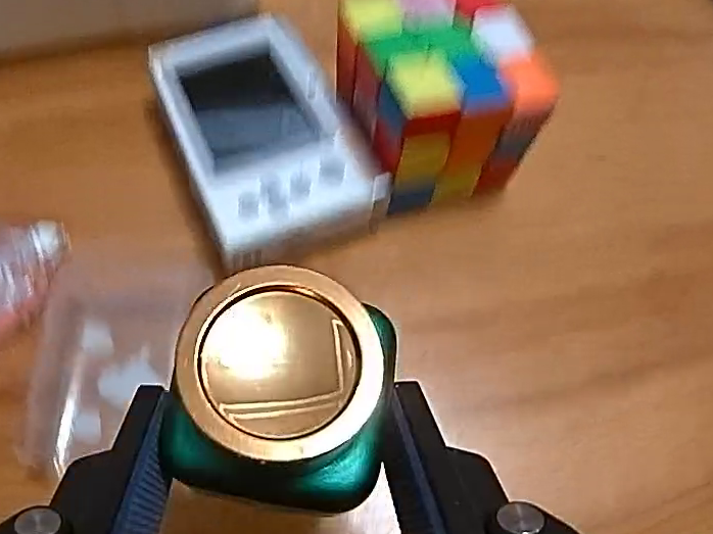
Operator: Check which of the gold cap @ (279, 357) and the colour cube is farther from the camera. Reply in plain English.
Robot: The colour cube is the farther one.
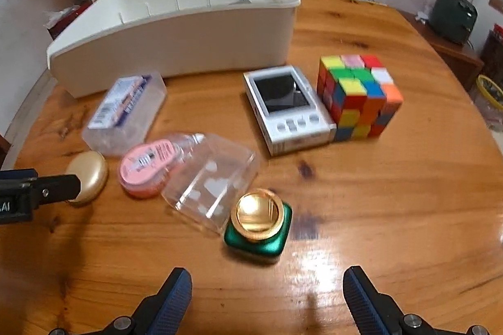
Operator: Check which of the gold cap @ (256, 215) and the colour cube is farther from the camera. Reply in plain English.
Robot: The colour cube is the farther one.
